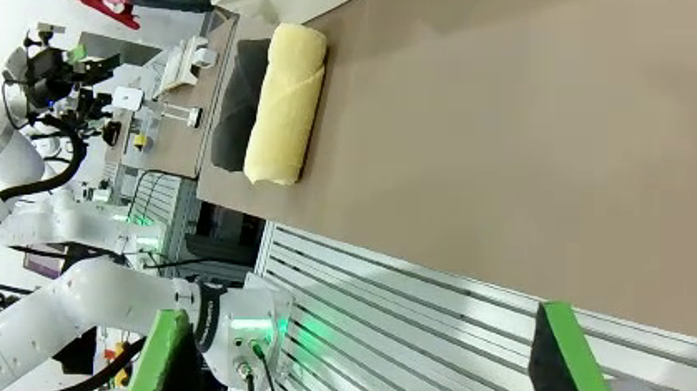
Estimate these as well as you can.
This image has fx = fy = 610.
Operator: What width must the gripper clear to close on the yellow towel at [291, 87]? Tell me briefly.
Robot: 76 mm, roughly.
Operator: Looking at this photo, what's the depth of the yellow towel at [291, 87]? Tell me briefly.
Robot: 787 mm.
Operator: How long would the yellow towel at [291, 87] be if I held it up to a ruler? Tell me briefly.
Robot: Best guess, 210 mm.
